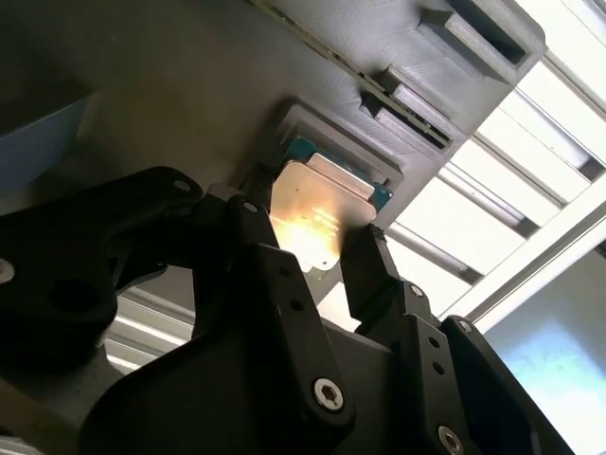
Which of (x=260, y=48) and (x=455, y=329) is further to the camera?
(x=260, y=48)

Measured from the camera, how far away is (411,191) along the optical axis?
0.177 metres

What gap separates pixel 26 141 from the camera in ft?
0.389

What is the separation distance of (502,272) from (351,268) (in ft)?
0.393

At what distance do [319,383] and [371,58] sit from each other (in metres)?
0.128

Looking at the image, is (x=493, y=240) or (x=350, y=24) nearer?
(x=350, y=24)

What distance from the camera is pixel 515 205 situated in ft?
0.637

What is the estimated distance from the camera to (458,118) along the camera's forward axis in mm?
160

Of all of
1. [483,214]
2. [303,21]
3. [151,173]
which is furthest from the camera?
[483,214]

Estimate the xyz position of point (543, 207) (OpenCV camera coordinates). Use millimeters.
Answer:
(127, -10, 194)

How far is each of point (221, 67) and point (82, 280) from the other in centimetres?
11.0

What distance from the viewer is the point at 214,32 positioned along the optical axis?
14.1cm

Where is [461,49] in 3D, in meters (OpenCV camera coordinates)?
(0.058, -0.064, 0.134)

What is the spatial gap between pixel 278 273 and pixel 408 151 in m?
0.107

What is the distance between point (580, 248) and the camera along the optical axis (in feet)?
0.676

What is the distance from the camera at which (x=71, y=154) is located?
165 millimetres

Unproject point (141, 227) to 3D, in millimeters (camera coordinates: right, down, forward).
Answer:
(-39, 0, 91)

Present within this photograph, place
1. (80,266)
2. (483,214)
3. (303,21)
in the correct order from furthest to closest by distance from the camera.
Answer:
(483,214), (303,21), (80,266)

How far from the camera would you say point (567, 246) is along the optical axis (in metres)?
0.207

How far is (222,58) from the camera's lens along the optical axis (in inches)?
5.75

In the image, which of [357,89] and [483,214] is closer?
[357,89]

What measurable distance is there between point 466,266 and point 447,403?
15.6 centimetres

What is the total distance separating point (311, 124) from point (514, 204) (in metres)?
0.120
